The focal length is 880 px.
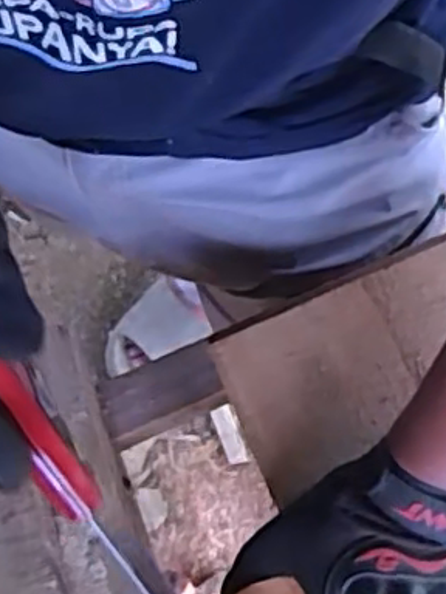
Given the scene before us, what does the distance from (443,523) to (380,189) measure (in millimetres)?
225

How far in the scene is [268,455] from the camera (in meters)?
0.507

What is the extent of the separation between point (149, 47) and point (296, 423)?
24.4 centimetres

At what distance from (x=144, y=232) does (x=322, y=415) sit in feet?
0.623

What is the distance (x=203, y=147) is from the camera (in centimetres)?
52.1

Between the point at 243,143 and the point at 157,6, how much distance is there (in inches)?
8.81

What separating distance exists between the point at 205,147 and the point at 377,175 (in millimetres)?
110

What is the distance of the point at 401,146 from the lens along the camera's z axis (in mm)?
532

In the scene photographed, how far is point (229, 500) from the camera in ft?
3.994

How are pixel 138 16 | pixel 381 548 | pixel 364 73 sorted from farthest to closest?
pixel 364 73
pixel 381 548
pixel 138 16

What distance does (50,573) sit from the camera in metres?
0.474

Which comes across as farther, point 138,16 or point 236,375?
point 236,375

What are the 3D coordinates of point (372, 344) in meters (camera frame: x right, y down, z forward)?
(0.089, 0.028, 0.518)

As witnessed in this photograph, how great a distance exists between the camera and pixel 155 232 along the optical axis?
0.611m

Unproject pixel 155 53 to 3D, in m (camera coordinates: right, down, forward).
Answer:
(-0.026, -0.093, 0.353)

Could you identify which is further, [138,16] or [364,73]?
[364,73]

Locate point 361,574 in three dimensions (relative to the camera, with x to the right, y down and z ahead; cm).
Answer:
(7.0, 14.0, 42.8)

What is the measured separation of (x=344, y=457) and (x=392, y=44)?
23.2 centimetres

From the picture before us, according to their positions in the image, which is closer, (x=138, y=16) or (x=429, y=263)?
(x=138, y=16)

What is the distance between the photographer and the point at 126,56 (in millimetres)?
350

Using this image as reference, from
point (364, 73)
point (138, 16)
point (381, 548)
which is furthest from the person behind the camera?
point (364, 73)

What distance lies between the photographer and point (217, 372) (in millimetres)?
526

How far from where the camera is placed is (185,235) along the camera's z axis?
1.986 ft
